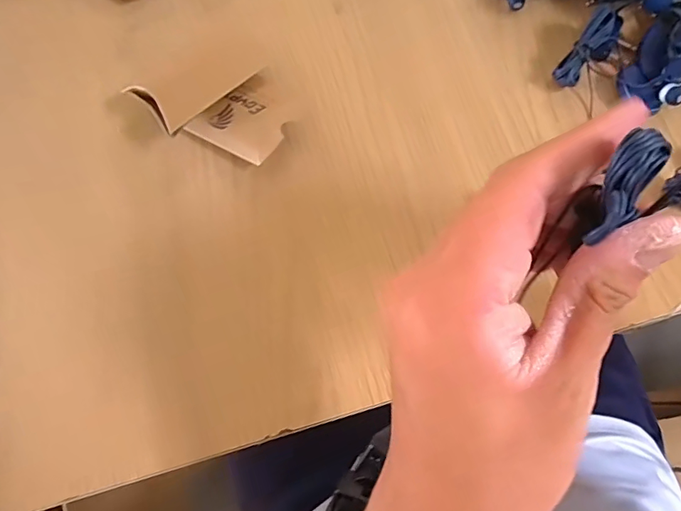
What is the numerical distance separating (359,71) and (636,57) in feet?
0.61

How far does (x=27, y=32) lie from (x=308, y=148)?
22.1cm

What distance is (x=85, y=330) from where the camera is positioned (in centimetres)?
29.0

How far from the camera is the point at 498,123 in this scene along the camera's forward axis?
299 mm

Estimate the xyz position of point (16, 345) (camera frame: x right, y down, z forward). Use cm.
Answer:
(-18.8, 5.4, 29.3)

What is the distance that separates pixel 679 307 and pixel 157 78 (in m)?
0.34

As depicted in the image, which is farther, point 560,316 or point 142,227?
point 142,227

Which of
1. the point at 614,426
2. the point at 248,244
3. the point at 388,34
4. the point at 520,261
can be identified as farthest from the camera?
the point at 614,426

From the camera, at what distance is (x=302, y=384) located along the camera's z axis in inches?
10.42

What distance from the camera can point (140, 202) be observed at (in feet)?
1.03

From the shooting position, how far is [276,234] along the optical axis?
0.29 meters

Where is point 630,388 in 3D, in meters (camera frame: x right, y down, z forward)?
(0.307, 0.141, 0.454)

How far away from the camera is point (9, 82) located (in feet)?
1.13

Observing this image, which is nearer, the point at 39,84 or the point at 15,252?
the point at 15,252

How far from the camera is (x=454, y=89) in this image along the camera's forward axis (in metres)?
0.31

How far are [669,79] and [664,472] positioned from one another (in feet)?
1.21

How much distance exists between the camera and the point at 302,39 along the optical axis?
0.33m

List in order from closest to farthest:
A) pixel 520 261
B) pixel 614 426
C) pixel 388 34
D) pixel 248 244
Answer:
pixel 520 261 < pixel 248 244 < pixel 388 34 < pixel 614 426

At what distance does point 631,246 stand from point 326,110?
0.23 meters

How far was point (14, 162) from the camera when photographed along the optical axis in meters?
0.33

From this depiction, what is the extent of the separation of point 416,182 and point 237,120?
119 millimetres

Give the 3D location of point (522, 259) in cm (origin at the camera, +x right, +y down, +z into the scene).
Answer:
(5.1, 0.1, 12.4)
